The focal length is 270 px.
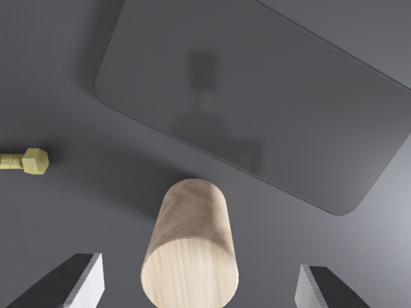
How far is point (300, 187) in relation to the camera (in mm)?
147

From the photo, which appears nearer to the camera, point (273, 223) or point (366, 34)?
point (366, 34)

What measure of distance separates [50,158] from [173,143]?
6.9 centimetres

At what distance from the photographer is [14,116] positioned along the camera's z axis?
143 mm

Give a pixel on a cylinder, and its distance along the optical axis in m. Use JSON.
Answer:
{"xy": [190, 250], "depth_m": 0.099}

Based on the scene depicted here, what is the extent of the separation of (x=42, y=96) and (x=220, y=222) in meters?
0.11

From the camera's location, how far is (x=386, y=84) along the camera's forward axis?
0.434 ft

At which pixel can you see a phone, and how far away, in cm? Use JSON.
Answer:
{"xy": [256, 96], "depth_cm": 13.3}

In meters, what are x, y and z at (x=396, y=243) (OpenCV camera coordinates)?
(0.117, 0.055, 0.167)

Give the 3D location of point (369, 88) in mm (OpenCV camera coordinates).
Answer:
(80, -32, 133)

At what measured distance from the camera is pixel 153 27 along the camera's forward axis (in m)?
0.12

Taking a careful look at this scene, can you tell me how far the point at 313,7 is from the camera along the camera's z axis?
13.0 centimetres

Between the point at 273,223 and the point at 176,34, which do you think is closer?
the point at 176,34

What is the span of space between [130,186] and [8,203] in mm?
72

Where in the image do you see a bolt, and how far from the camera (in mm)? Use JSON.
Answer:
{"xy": [27, 161], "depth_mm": 137}

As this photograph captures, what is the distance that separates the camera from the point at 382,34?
5.25 inches

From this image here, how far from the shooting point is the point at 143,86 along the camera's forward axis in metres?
0.13

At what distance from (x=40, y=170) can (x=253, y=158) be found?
0.11 metres

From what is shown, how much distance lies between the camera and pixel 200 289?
0.10m

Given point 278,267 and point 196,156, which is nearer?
point 196,156
